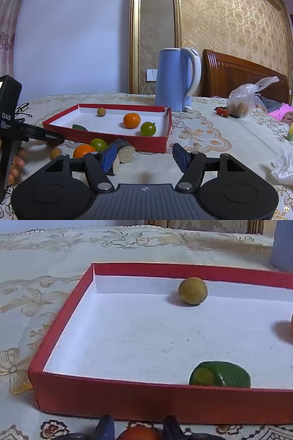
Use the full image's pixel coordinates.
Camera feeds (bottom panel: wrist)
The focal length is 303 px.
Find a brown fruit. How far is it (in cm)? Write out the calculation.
Location: (192, 291)
Edge pixels: (177, 291), (207, 291)
Apparent size = 207 - 177 = 30 px
Physical size ≈ 3.0 cm
Depth = focal length * physical size / apparent size = 303 * 3.0 / 30 = 30.3 cm
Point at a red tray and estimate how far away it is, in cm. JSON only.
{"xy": [230, 402], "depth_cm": 16.1}
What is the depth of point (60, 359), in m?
0.21
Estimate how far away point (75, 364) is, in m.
0.22
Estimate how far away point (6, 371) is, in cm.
21.4
